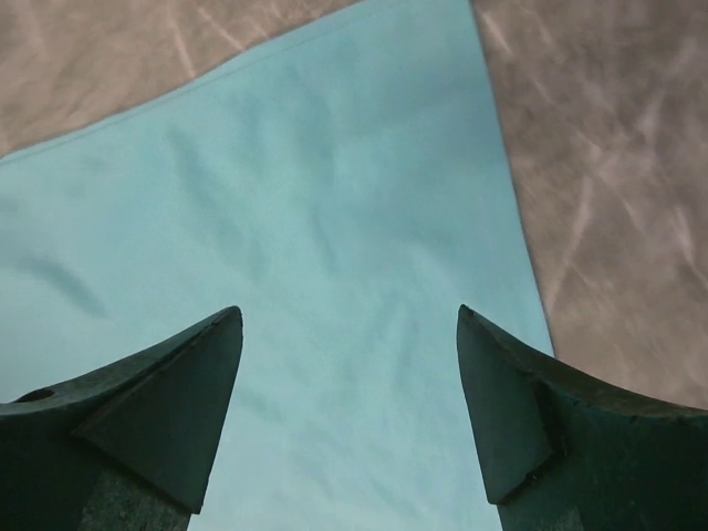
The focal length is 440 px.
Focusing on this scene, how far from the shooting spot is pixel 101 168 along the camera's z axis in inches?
8.82

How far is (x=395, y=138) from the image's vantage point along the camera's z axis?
20.8 cm

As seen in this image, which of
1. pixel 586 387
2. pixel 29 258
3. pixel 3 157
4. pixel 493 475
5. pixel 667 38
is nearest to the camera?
pixel 586 387

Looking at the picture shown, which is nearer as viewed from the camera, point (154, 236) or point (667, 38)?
point (667, 38)

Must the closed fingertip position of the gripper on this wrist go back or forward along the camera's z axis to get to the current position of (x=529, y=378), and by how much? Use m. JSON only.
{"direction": "back", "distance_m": 0.064}

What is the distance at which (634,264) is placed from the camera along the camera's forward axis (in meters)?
0.220

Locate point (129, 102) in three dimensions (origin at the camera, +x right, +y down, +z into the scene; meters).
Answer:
(-0.114, -0.079, 0.211)

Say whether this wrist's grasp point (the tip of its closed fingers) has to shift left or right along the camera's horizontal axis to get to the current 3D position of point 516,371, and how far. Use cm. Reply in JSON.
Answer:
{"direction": "right", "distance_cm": 3.7}

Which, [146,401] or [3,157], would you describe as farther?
[3,157]

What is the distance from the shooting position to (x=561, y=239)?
219 millimetres

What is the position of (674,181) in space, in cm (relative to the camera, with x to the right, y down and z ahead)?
(14.8, -3.9, 20.4)

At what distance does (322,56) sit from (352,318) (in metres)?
0.134

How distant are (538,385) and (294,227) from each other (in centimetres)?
16.7

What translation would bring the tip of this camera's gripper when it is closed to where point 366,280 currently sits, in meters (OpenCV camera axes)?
(0.007, -0.009, 0.086)

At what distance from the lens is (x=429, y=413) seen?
26.3 cm

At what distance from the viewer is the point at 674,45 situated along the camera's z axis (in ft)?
0.605

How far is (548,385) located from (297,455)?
241mm

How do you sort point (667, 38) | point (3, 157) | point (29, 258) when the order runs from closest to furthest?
point (667, 38) < point (3, 157) < point (29, 258)

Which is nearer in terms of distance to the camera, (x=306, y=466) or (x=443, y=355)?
(x=443, y=355)

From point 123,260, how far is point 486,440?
0.712 feet

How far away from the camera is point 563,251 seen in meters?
0.221

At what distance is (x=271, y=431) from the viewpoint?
0.279 m

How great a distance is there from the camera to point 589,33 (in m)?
0.185

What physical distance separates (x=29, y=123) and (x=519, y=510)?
0.884 ft

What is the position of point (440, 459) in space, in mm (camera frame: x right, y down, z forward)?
(49, 125, 276)

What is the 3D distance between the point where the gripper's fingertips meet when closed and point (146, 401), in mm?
75

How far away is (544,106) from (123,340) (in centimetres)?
26.6
